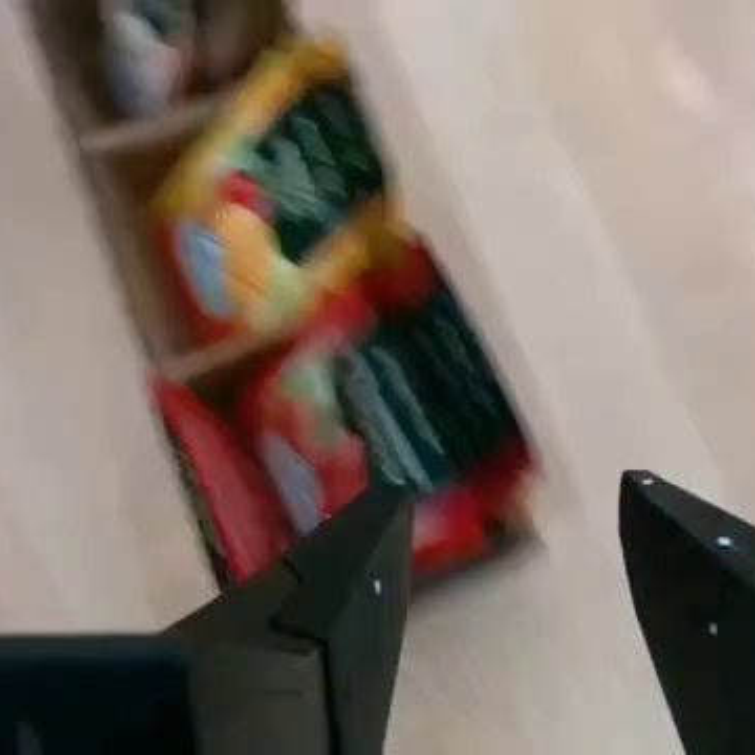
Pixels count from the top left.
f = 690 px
Measured left/right from the fingertips, the red sachets at pixel <386, 428> sits 1.1 inches left.
Looking down the gripper's axis, the fingertips are behind the red sachets at pixel <386, 428> by 2.3 inches.
